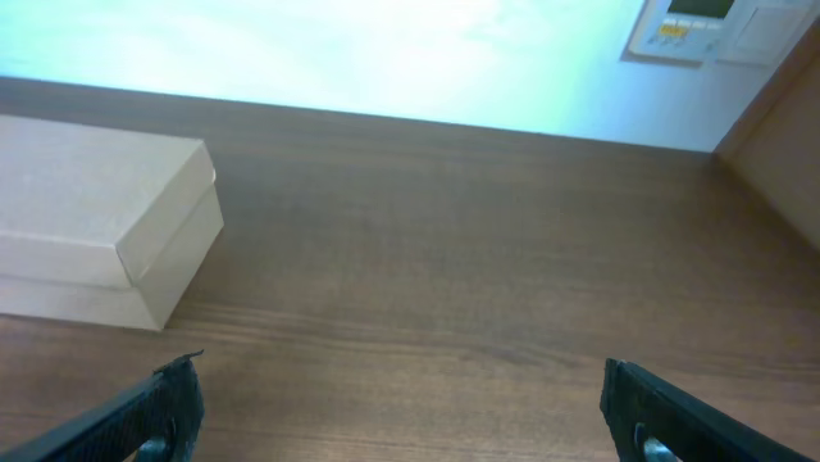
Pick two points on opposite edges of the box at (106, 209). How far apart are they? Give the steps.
Actual span ~ 15.9 cm
Edge pixels: (94, 323), (115, 130)
Apparent span = sqrt((115 - 94)**2 + (323 - 130)**2) = 194 px
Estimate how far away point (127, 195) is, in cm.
29.4
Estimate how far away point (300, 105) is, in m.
0.64
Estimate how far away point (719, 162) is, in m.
0.67
